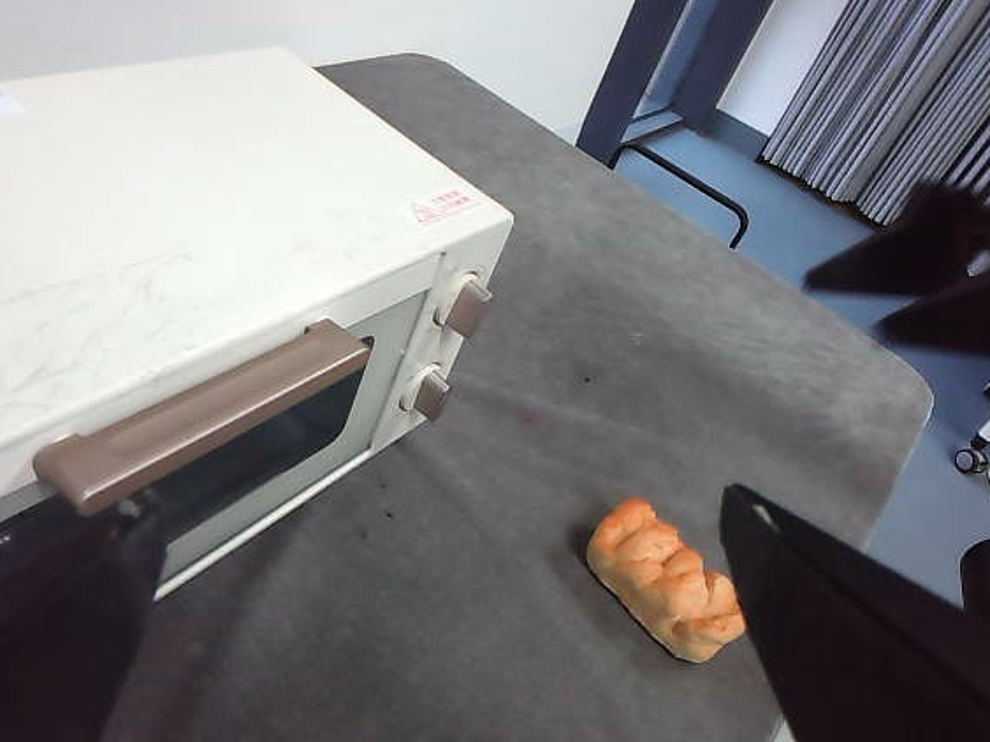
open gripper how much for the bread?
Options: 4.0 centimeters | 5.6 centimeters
5.6 centimeters
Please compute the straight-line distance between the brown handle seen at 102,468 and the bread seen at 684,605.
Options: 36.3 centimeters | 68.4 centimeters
36.3 centimeters
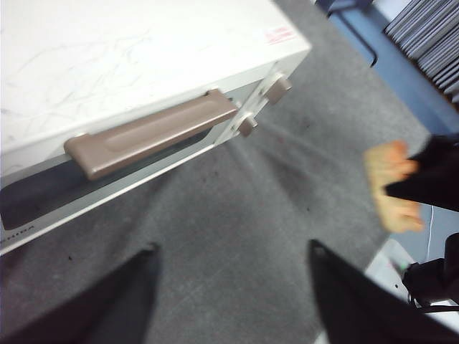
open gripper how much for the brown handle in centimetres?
2.7 centimeters
